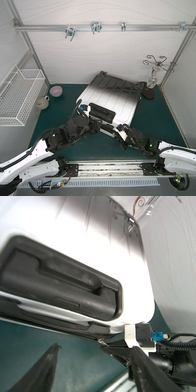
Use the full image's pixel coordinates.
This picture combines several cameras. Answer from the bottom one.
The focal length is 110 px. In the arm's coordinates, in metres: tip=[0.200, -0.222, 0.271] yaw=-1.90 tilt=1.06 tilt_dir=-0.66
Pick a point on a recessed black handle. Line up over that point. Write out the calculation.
Recessed black handle: at (58, 281)
Where the gripper would land: (78, 354)
Error right in the image ≈ -0.035 m
Error up in the image ≈ 0.083 m
Image right, in the arm's axes = (cos(yaw), sin(yaw)) = (cos(-1.90), sin(-1.90)) = (-0.323, -0.946)
Image up, in the arm's axes = (-sin(yaw), cos(yaw)) = (0.946, -0.323)
Move = error right · image right + error up · image up = -0.035 · (-0.323, -0.946) + 0.083 · (0.946, -0.323) = (0.090, 0.006) m
Target = tip + move = (0.200, -0.222) + (0.090, 0.006) = (0.290, -0.216) m
Distance to move = √(0.090² + 0.006²) = 0.090 m
Lined up already (within 0.02 m)? 0.090 ≥ 0.02, so no
